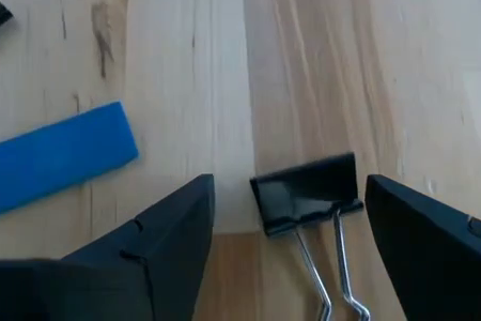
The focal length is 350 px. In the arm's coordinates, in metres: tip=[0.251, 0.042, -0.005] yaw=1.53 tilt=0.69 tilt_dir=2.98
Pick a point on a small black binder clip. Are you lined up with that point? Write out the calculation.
Small black binder clip: at (306, 196)
Going straight down, the gripper lands at: (294, 189)
Offset right in the picture ≈ 0.004 m
Offset up in the picture ≈ -0.002 m
Picture right, in the arm's axes = (cos(yaw), sin(yaw)) = (cos(1.53), sin(1.53)) = (0.041, 0.999)
Picture up, in the arm's axes = (-sin(yaw), cos(yaw)) = (-0.999, 0.041)
Move = offset right × picture right + offset up × picture up = 0.004 × (0.041, 0.999) + (-0.002) × (-0.999, 0.041) = (0.002, 0.004) m
New position = tip + move = (0.251, 0.042) + (0.002, 0.004) = (0.253, 0.046) m
Distance to move = √(0.002² + 0.004²) = 0.004 m
Lined up (within 0.02 m)? 0.004 < 0.02, so yes
